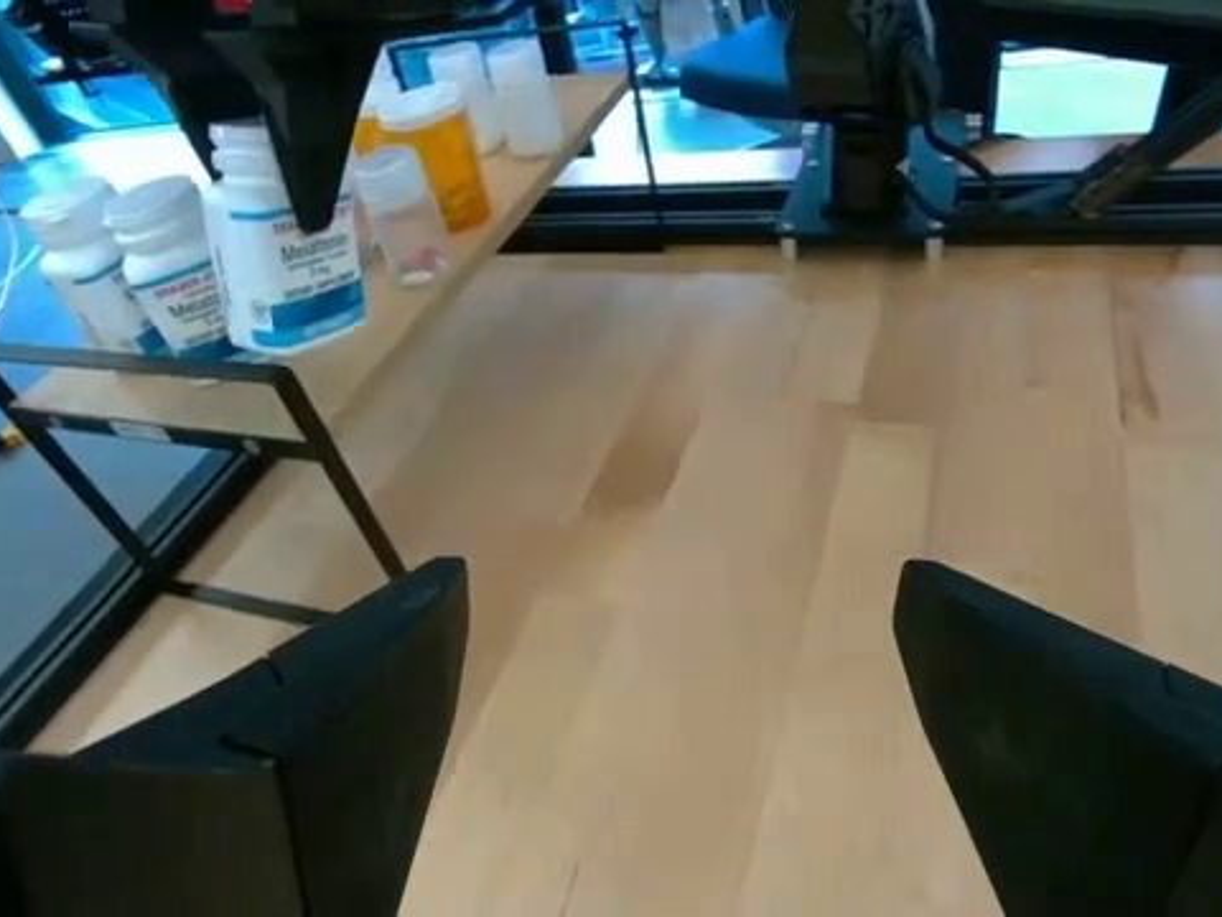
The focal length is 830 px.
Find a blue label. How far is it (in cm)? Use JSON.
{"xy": [324, 314], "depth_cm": 33.1}
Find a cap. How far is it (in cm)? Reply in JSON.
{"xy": [413, 110], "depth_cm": 41.2}
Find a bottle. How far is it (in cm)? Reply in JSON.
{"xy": [80, 266], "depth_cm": 36.9}
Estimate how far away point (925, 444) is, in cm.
47.0
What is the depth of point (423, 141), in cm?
41.3
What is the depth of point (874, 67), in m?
0.54
